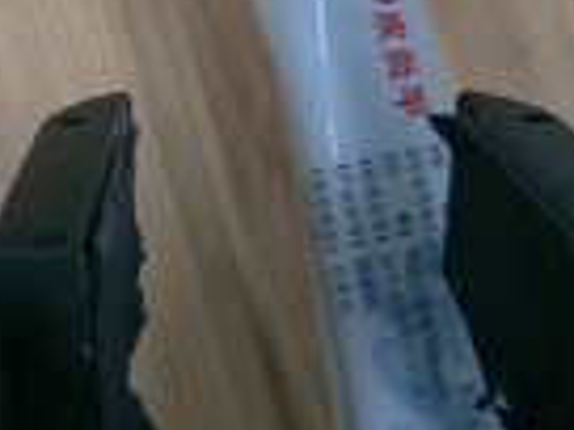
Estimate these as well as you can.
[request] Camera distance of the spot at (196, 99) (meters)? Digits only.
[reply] 0.127
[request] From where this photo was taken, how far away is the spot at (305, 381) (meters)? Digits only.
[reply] 0.126
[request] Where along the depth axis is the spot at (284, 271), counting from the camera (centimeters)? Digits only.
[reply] 12.7
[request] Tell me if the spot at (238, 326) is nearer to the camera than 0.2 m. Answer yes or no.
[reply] yes
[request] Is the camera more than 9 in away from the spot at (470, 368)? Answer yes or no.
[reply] no
